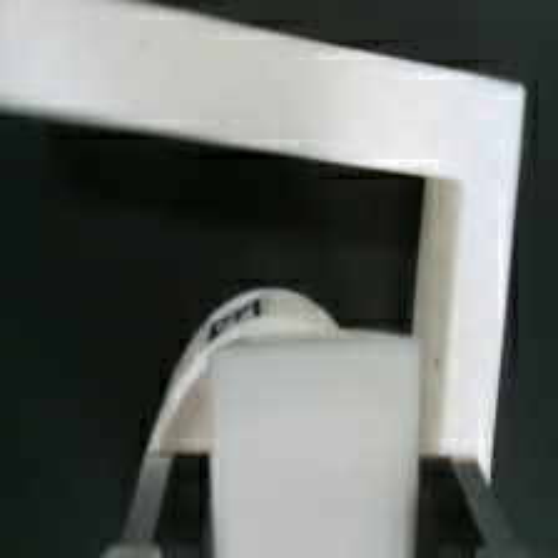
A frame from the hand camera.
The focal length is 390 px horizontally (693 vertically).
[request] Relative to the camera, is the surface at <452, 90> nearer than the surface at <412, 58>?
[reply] yes
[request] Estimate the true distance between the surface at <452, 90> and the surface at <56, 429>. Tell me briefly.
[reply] Around 168 mm, point to point.
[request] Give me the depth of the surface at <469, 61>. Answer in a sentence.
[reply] That's 161 mm.
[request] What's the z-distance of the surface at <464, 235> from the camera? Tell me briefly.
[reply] Estimated at 137 mm.
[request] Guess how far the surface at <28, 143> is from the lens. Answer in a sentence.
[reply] The camera is 151 mm from the surface at <28, 143>.
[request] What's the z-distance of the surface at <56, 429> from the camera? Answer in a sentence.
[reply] I'd estimate 162 mm.
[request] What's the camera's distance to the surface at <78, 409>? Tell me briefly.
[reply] Maybe 162 mm.
